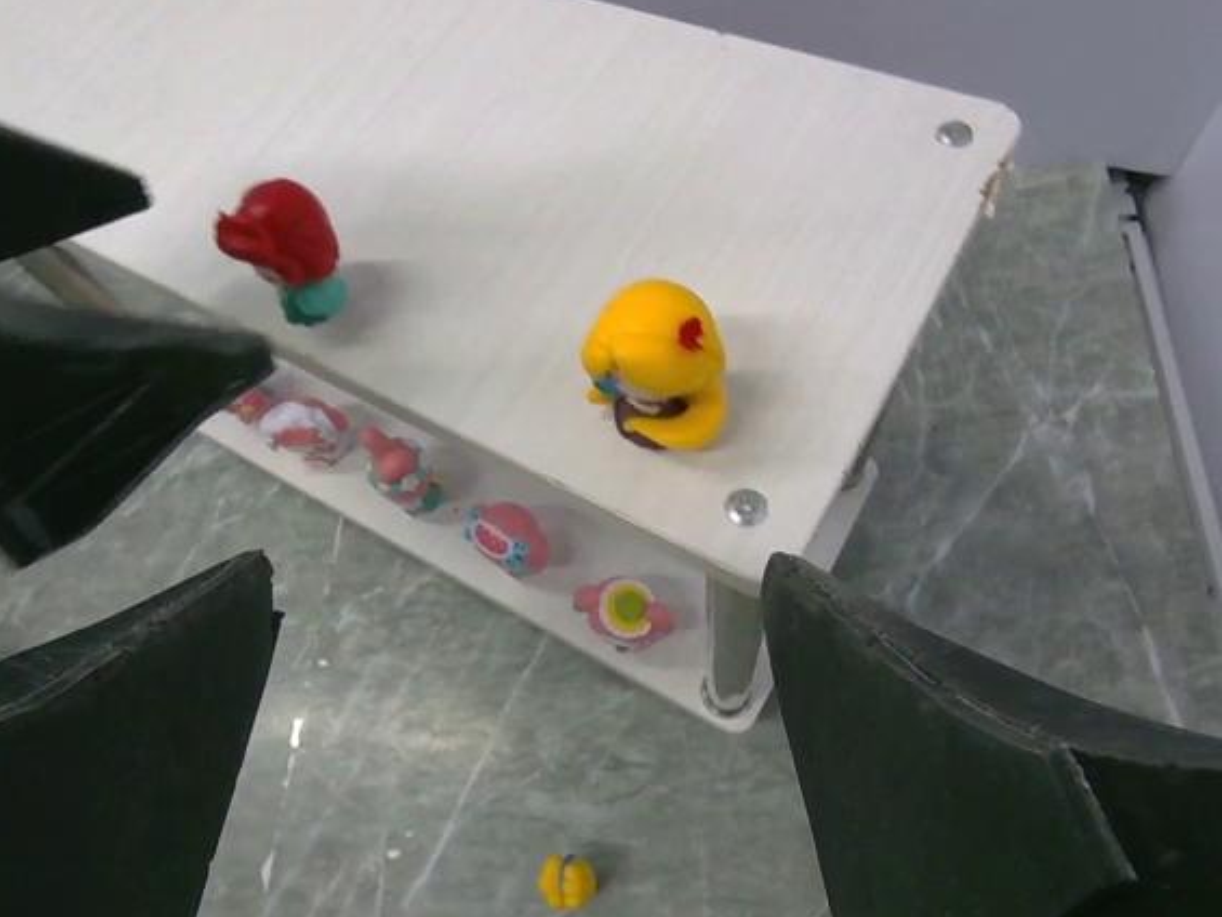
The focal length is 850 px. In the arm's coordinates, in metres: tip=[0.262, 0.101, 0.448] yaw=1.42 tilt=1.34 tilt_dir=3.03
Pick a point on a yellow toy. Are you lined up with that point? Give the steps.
Yellow toy: at (652, 349)
Spot straight below the gripper: (672, 805)
Error right in the image ≈ 0.024 m (measured parallel to the ground, though from here the point appears left of the landing spot)
Error up in the image ≈ 0.073 m
Image right, in the arm's axes = (cos(yaw), sin(yaw)) = (cos(1.42), sin(1.42)) = (0.150, 0.989)
Image up, in the arm's axes = (-sin(yaw), cos(yaw)) = (-0.989, 0.150)
Move = error right × image right + error up × image up = 0.024 × (0.150, 0.989) + 0.073 × (-0.989, 0.150) = (-0.069, 0.035) m
Goal = tip + move = (0.262, 0.101) + (-0.069, 0.035) = (0.193, 0.136) m
Distance to move = √((-0.069)² + 0.035²) = 0.077 m
Lined up (within 0.02 m)? 0.077 ≥ 0.02, so no
